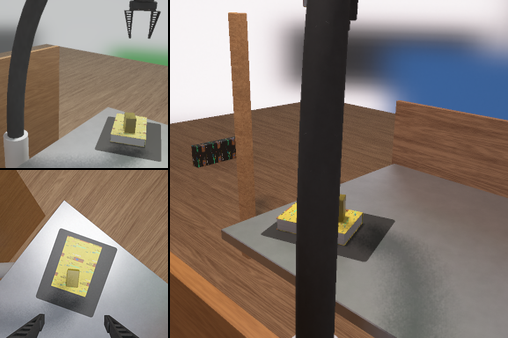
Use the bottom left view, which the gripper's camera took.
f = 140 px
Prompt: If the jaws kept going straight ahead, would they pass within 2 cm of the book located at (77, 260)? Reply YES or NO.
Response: NO

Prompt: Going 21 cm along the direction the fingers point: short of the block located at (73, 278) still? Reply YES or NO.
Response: YES

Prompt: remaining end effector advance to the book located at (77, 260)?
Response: About 14.0 in, forward only.

